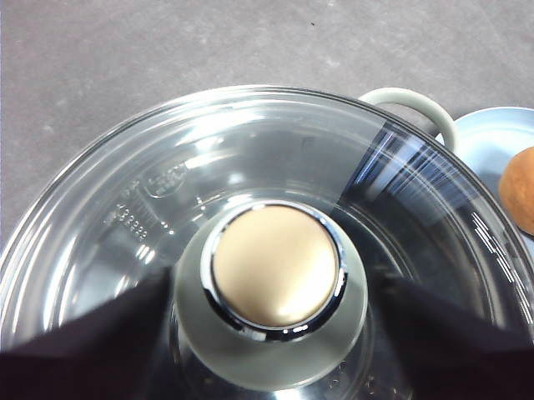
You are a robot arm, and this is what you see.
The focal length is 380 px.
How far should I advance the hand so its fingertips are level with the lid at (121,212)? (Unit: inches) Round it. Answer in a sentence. Measured along the approach axis, the fingertips are short of the lid at (121,212) by 3 in.
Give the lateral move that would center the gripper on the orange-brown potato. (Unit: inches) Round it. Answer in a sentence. The sideways correction needed to align the end effector with the orange-brown potato is 8 in right.
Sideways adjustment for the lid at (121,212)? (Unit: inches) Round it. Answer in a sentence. With respect to the gripper tips, the lateral displacement of the lid at (121,212) is 3 in left.
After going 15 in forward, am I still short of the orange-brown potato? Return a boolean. false
